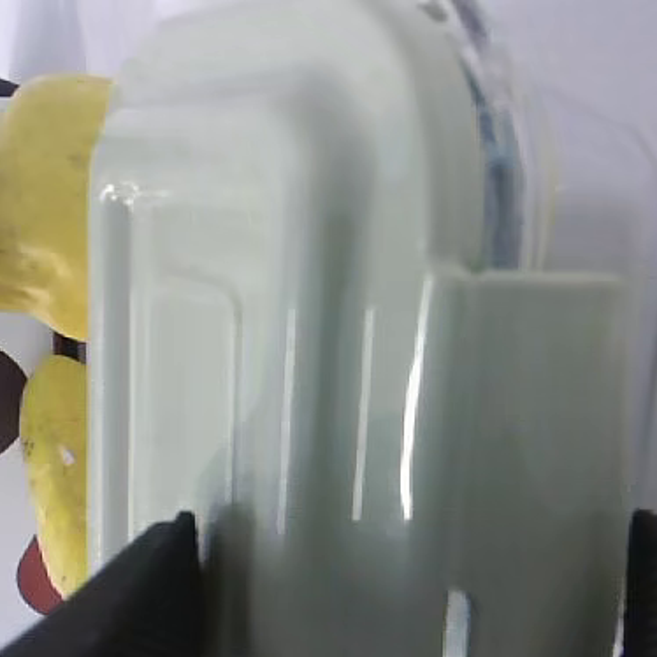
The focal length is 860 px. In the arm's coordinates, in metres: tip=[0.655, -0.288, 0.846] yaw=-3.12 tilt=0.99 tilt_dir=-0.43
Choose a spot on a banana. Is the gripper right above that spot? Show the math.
Banana: at (53, 404)
Going straight down, the gripper lands at: (410, 570)
Gap right in the picture ≈ -0.221 m
Gap up in the picture ≈ 0.012 m
Picture right, in the arm's axes = (cos(yaw), sin(yaw)) = (cos(-3.12), sin(-3.12)) = (-1.000, -0.022)
Picture up, in the arm's axes = (-sin(yaw), cos(yaw)) = (0.022, -1.000)
Move = gap right × picture right + gap up × picture up = -0.221 × (-1.000, -0.022) + 0.012 × (0.022, -1.000) = (0.221, -0.007) m
New position = tip + move = (0.655, -0.288) + (0.221, -0.007) = (0.876, -0.295) m
Distance to move = √(0.221² + (-0.007)²) = 0.221 m
Lined up (within 0.02 m)? 0.221 ≥ 0.02, so no
